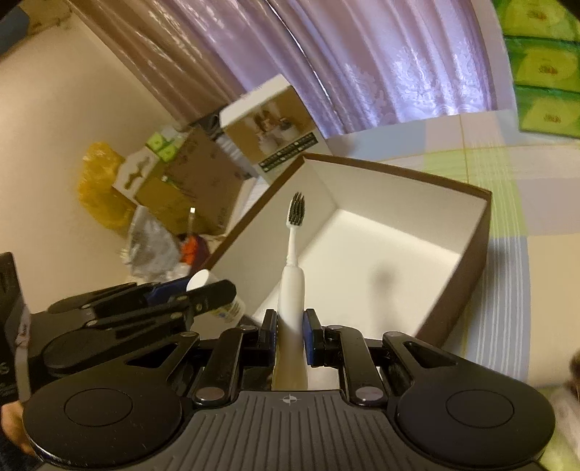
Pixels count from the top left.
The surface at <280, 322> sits 5.1 inches from the camera.
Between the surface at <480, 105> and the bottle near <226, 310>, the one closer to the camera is the bottle near <226, 310>.
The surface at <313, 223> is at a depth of 15.9 inches.
